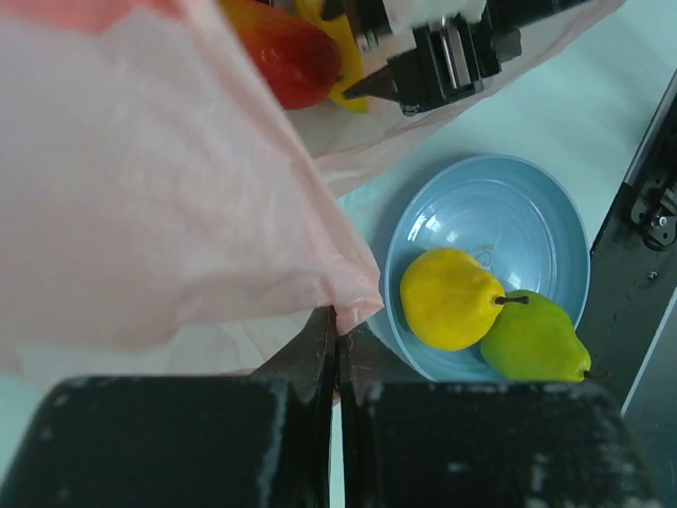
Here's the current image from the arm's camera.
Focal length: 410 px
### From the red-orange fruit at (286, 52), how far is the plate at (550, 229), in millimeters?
roughly 269 mm

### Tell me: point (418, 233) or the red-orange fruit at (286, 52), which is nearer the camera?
the red-orange fruit at (286, 52)

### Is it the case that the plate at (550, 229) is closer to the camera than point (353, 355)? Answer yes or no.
no

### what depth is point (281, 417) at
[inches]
roughly 1.4 in

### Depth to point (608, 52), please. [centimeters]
roughly 39.0 cm

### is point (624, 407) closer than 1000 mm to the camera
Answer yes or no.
yes

